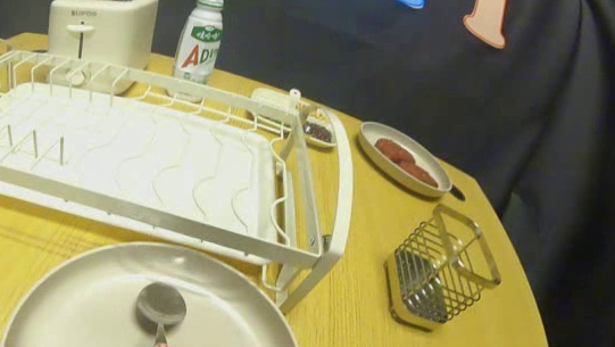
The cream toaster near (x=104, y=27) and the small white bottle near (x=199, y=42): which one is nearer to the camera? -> the cream toaster
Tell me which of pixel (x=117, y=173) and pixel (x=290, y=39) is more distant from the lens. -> pixel (x=290, y=39)
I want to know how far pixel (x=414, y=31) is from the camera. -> 35.8 inches
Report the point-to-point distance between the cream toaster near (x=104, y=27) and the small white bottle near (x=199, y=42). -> 5.4 inches
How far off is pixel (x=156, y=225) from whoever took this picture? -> 9.4 inches
